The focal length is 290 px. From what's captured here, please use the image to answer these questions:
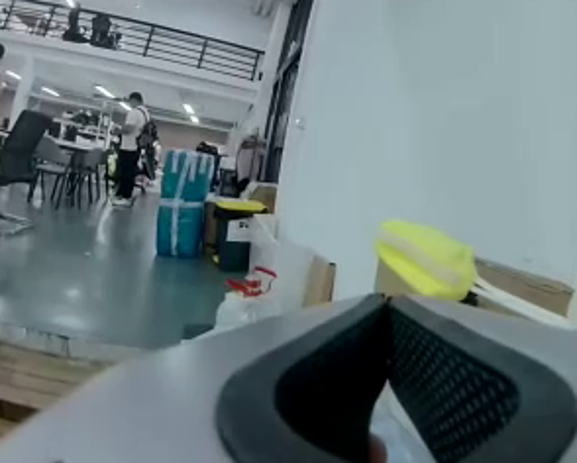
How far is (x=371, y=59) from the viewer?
1.09 m

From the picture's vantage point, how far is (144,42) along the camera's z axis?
5.33 m

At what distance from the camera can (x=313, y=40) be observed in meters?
2.13

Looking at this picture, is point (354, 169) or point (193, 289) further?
point (193, 289)

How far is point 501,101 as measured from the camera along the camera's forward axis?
471 mm

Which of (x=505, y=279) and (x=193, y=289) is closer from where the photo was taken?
(x=505, y=279)

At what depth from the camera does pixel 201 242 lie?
2.81 m

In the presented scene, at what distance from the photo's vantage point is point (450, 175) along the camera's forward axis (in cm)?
63.7

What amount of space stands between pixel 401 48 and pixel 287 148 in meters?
1.64

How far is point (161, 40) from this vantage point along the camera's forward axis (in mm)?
5397

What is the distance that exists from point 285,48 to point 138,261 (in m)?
4.88

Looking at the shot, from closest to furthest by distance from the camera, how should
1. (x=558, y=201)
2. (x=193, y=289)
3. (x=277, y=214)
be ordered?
(x=558, y=201) < (x=193, y=289) < (x=277, y=214)

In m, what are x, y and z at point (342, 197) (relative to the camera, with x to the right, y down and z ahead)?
(0.230, -0.146, 1.287)

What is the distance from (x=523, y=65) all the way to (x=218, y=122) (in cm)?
661.7

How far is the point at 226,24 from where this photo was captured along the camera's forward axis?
5562mm

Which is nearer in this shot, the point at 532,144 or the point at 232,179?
the point at 532,144

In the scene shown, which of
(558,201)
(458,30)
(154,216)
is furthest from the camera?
(154,216)

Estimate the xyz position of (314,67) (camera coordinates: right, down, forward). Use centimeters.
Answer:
(14.1, -118.0, 195.7)

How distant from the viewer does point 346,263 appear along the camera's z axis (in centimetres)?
120.3

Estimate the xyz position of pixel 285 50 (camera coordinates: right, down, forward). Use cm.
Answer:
(-23.6, -352.5, 526.7)

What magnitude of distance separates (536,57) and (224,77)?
257.09 inches

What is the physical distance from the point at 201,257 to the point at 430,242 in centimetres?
272.7

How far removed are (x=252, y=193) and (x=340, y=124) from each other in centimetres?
179.7
